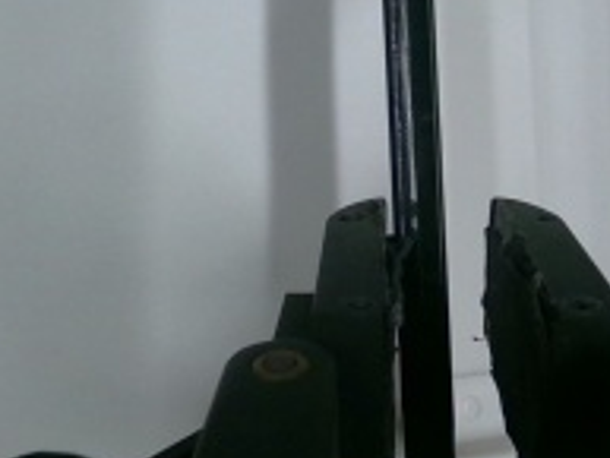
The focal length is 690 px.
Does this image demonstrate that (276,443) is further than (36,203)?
No

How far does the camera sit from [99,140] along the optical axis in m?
0.131

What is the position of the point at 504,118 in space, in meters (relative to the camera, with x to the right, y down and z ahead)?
(0.042, -0.023, 0.140)

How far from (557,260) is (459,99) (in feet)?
0.199

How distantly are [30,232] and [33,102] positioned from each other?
0.076 ft

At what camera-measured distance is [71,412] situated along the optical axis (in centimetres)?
12.2

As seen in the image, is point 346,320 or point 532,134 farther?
point 532,134

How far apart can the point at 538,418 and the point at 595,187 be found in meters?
0.085

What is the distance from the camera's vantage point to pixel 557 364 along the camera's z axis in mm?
72

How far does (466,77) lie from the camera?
13.9 cm

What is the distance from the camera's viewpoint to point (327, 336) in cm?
7.6

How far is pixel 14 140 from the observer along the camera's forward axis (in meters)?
0.128

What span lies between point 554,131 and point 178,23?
80mm

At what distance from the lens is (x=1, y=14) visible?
12.8 cm

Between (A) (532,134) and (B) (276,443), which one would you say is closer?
(B) (276,443)

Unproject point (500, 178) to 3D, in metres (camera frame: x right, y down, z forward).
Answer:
(0.040, -0.010, 0.136)

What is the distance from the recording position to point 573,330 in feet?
0.235
